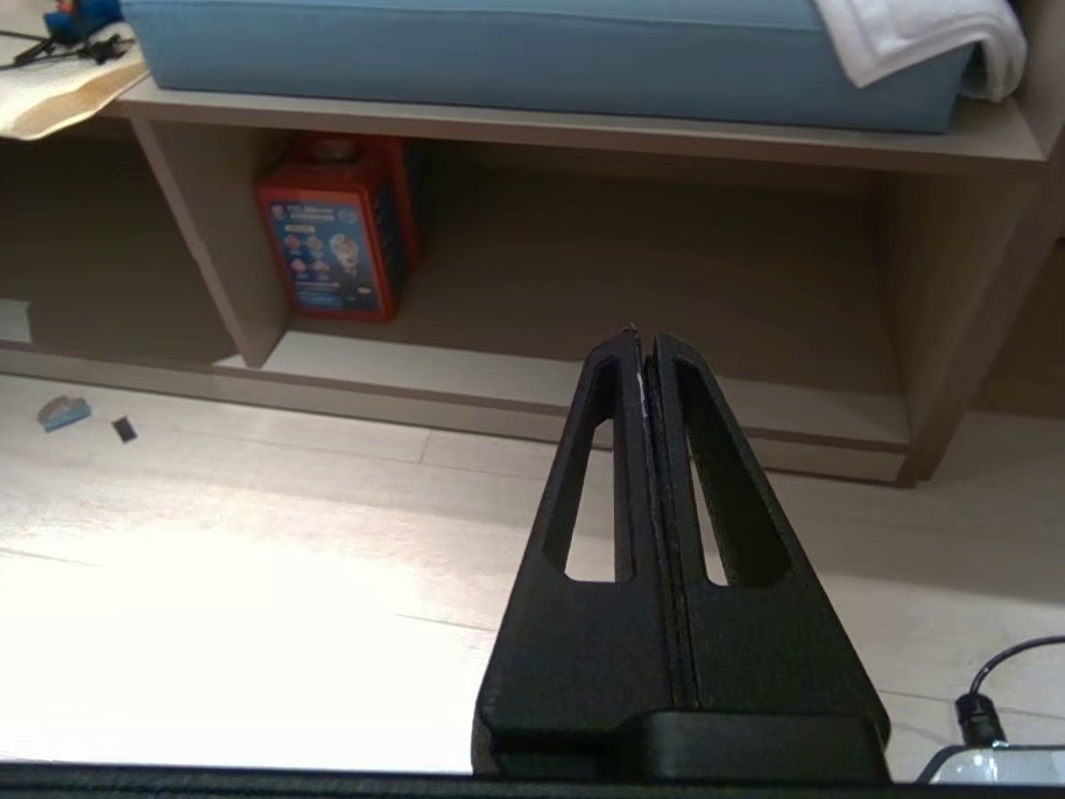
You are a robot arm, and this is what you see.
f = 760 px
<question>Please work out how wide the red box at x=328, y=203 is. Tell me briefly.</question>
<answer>The red box at x=328, y=203: about 15.4 centimetres.</answer>
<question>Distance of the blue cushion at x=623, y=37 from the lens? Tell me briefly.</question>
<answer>61.8 centimetres or so.</answer>
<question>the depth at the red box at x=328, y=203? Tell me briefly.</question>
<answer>I'd say 89.5 centimetres.</answer>
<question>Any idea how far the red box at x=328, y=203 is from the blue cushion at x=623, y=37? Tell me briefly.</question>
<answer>That's roughly 43.8 centimetres.</answer>
